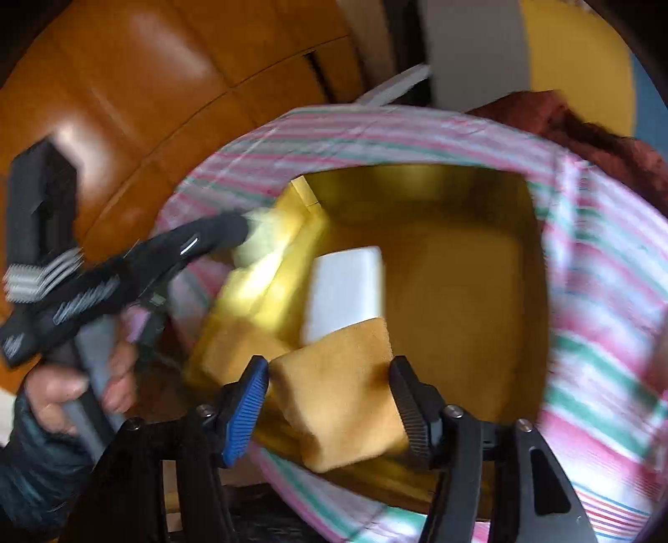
Query: Is the surface at (284,74) nearer to the camera than the surface at (444,115), or the other way round?
[1] the surface at (444,115)
[2] the surface at (284,74)
Result: [1]
Query: How far does the surface at (138,183) lie from the point of view of this shot?
[1] 59.8 cm
[2] 35.6 cm
Result: [1]
Query: What's the distance from my viewpoint to the surface at (506,196)?
[1] 20.0 cm
[2] 9.2 cm
[3] 43.2 cm
Result: [1]
Query: Quick check: how far is the surface at (312,101) from the surface at (448,268)?
[1] 107.7 cm
[2] 58.8 cm
[3] 197.2 cm
Result: [1]
Query: From where this photo was taken, how far away is the surface at (294,496)?
[1] 16.5 cm
[2] 9.8 cm
Result: [1]
Query: Which one is deeper in the image, the surface at (448,268) or the surface at (312,101)?
[1] the surface at (448,268)
[2] the surface at (312,101)
Result: [2]
